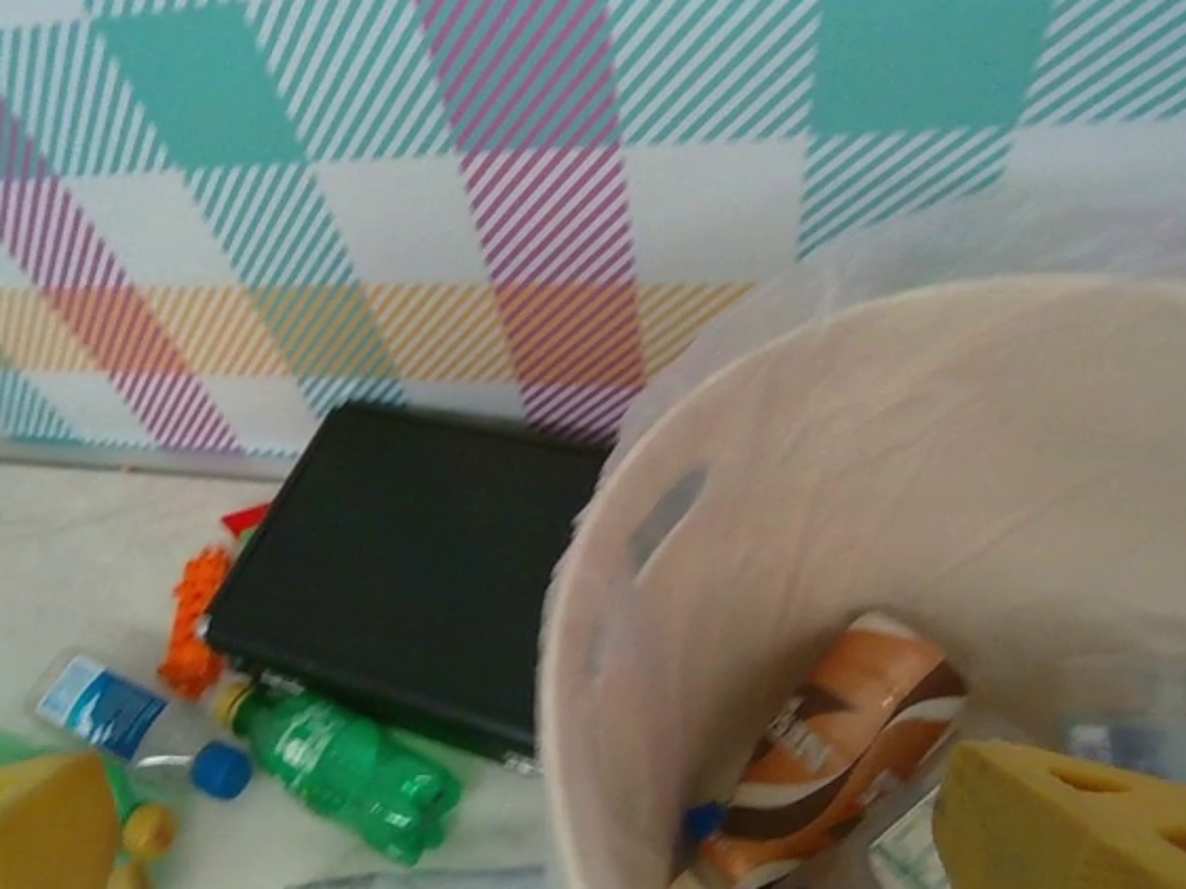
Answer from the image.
Would tapping the cap at (220, 769) from the left move it closer to the middle of the image?
yes
If a hook dragged the cap at (220, 769) horizontally until it reached the nearer side edge of the picture, would it move right or left?
left
